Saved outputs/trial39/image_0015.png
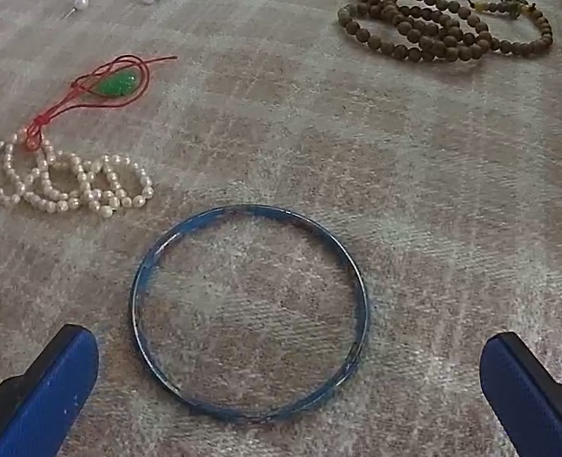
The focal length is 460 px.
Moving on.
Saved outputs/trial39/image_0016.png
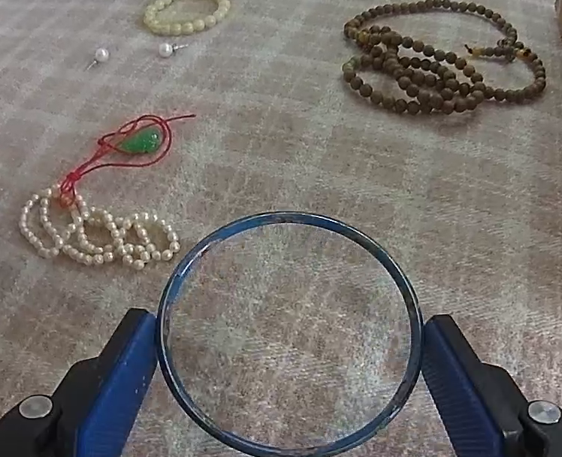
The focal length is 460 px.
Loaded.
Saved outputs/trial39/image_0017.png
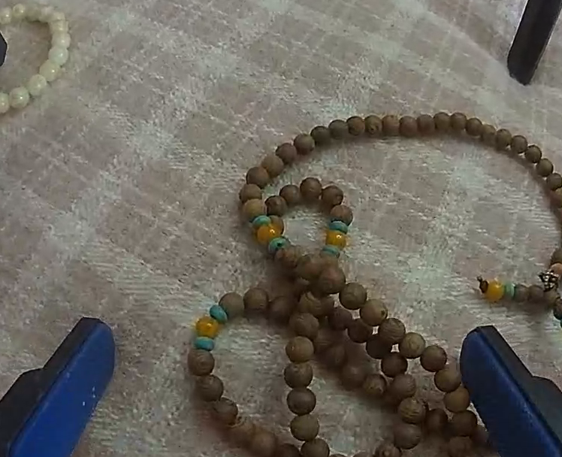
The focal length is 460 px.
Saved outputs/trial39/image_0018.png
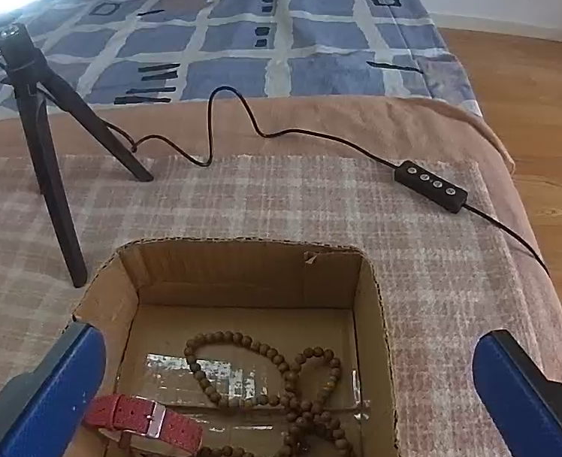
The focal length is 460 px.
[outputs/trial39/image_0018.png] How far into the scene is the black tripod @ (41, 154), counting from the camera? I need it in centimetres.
31 cm
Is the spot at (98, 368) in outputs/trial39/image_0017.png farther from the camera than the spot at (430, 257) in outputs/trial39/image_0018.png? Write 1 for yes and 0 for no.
0
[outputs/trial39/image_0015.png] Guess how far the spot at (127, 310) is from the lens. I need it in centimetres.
13 cm
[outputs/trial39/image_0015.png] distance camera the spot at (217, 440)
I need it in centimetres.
11 cm
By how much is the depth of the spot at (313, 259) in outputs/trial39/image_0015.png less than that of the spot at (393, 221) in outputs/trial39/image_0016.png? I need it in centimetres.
4 cm
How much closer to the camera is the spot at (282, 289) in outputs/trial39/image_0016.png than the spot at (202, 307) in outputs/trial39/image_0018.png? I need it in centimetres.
15 cm
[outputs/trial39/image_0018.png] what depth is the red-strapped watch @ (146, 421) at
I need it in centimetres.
21 cm
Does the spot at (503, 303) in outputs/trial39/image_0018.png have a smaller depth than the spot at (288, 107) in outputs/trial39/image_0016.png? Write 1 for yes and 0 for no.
0
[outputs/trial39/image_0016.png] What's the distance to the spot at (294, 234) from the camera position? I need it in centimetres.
18 cm
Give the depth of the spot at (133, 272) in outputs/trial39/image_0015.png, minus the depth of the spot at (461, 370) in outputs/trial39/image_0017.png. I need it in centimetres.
3 cm
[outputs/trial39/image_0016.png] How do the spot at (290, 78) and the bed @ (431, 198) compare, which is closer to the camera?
The bed @ (431, 198)
